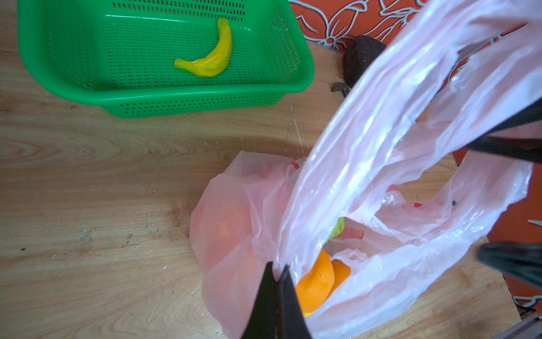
[request] i need the depth for point (x=80, y=247)
1) 4 in
2) 9 in
[reply] 2
[request] Distance from camera: which is greater, point (x=74, y=165) or point (x=297, y=76)?
1) point (x=297, y=76)
2) point (x=74, y=165)
[reply] 1
[request] I want to know how far point (x=74, y=245) is from the camera.
1) 9 in
2) 19 in
[reply] 1
[request] From the camera, how far is point (x=259, y=33)?
1) 36 in
2) 17 in
3) 4 in
4) 8 in
[reply] 2
[request] Checking: how far is point (x=409, y=300) from my camera right now?
1) 4 in
2) 6 in
[reply] 2
